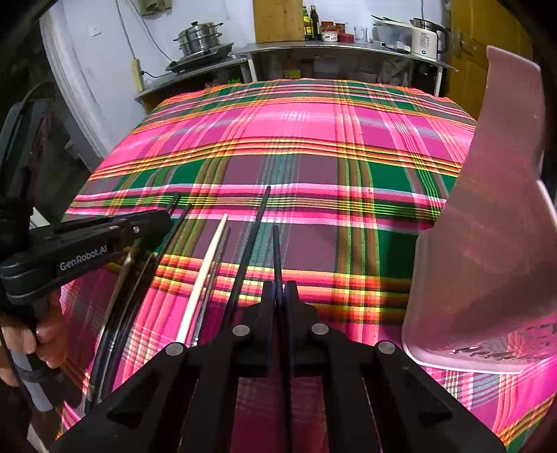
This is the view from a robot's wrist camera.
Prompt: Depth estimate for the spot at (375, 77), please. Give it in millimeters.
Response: 970 mm

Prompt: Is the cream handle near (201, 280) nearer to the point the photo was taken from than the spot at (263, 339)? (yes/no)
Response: no

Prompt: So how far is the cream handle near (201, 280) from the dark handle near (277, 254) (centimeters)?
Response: 5.5 cm

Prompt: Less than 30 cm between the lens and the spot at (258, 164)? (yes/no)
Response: yes

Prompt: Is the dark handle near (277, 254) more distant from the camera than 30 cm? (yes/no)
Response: no

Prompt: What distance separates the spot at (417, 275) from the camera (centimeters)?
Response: 11.5 cm

